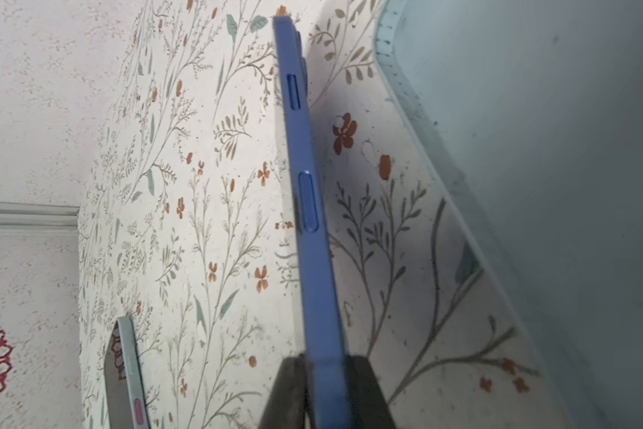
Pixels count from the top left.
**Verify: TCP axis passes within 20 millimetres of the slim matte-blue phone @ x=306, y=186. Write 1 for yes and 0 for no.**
0

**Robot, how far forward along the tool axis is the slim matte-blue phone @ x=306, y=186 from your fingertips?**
1.0 inches.

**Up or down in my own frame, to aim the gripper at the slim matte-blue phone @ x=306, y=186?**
Up.

